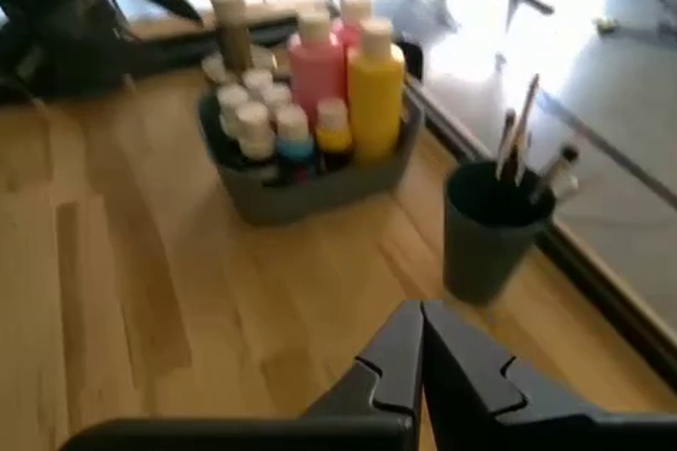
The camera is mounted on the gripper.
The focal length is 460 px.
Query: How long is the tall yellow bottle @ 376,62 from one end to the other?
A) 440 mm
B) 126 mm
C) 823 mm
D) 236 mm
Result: B
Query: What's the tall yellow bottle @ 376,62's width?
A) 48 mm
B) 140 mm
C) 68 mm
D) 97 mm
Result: A
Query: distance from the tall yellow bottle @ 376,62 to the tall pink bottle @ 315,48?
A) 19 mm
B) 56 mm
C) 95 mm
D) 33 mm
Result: B
